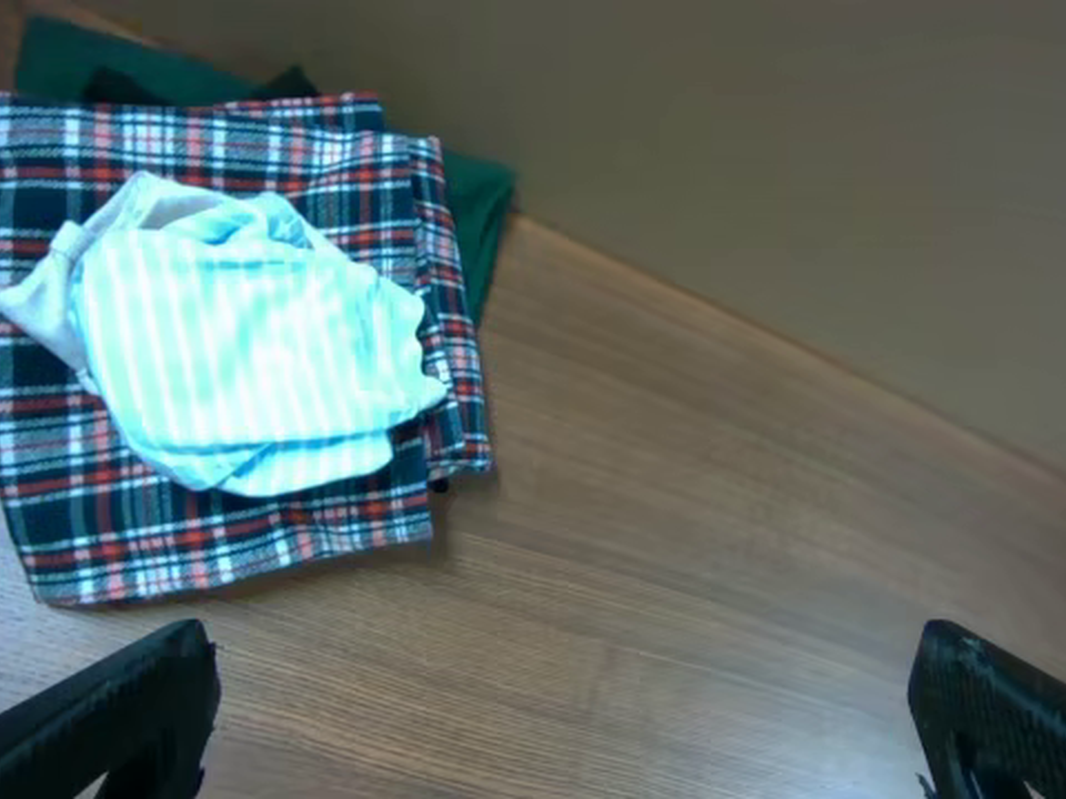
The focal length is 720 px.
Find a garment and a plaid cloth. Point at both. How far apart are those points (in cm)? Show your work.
Garment: at (236, 334), depth: about 31.4 cm
Plaid cloth: at (121, 535), depth: about 33.7 cm
Offset in the image plane: about 11.4 cm
Depth offset = 33.7 - 31.4 = 2.3 cm
Straight-line distance = sqrt(offset in the image plane^2 + depth offset^2) = sqrt(11.4^2 + 2.3^2) = 11.6 cm
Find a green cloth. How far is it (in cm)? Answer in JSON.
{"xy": [67, 52], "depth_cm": 42.0}
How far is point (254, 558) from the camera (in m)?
0.350
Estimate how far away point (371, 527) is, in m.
0.363
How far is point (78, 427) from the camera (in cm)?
33.8
